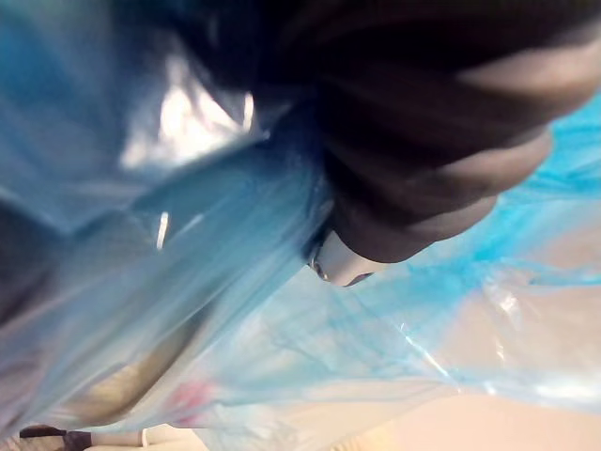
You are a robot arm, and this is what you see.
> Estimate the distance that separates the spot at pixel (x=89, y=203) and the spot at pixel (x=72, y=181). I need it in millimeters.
7 millimeters.
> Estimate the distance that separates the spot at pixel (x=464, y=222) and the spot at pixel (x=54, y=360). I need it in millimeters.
148 millimeters.
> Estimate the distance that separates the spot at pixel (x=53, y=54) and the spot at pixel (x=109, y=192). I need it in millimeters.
34 millimeters.
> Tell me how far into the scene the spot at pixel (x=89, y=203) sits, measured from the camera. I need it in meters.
0.081 meters.
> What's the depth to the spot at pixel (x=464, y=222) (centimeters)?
8.1 centimeters.
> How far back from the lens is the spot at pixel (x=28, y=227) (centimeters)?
7.5 centimeters.
